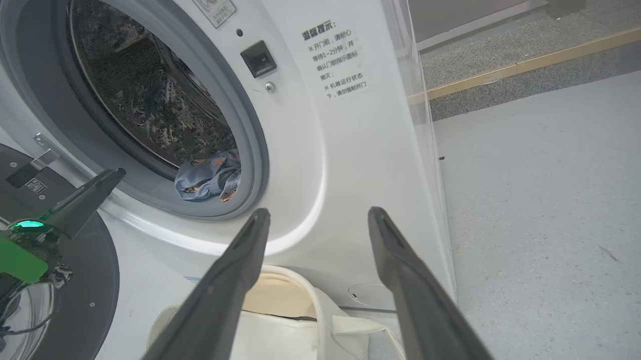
Question: From where this photo was taken, how far away is the washing machine located at 325,150 in m? Number only.
Answer: 0.219

Question: From where this photo was taken, how far away is point 302,105 in m? Number only.
Answer: 0.210

Question: From where this photo was taken, how far away is the latch button located at 258,59 in m? Number only.
Answer: 0.192

Question: From where this photo was taken, how far away is point 72,134 in m? Number only.
Answer: 0.339

Question: From where this photo was taken, how far away is point 226,340 in m? Number only.
Answer: 0.064

